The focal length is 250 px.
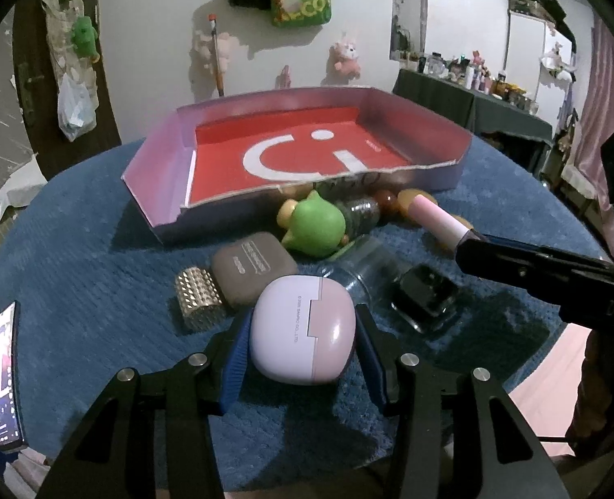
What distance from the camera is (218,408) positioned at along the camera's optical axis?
0.06m

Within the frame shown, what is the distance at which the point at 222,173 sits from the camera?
265 millimetres

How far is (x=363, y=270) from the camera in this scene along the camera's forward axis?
12.8cm

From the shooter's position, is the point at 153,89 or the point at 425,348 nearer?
the point at 425,348

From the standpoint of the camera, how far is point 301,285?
11.0 centimetres

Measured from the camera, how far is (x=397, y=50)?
1220mm

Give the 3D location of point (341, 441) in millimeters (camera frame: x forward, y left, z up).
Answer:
(96, -17, -94)

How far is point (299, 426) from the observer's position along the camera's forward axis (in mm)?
102

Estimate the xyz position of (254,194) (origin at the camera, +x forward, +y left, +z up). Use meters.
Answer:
(0.167, 0.036, 0.037)

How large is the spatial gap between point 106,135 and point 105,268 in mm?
1371

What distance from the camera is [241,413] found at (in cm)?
10.5

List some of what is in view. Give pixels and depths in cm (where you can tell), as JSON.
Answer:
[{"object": "open box", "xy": [162, 166], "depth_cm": 21.9}, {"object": "green toy", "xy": [319, 229], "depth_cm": 16.3}, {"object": "grey case", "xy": [253, 268], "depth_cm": 14.9}, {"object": "round blue-covered table", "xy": [80, 280]}, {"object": "phone", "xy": [5, 374]}, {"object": "studded silver block", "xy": [198, 299], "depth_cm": 12.8}]

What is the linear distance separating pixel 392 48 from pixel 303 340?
1855 mm

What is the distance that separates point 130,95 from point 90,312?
59.95 inches

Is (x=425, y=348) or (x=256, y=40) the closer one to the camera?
(x=425, y=348)

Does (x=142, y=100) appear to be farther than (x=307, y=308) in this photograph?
Yes

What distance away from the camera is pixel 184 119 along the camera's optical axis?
11.68 inches
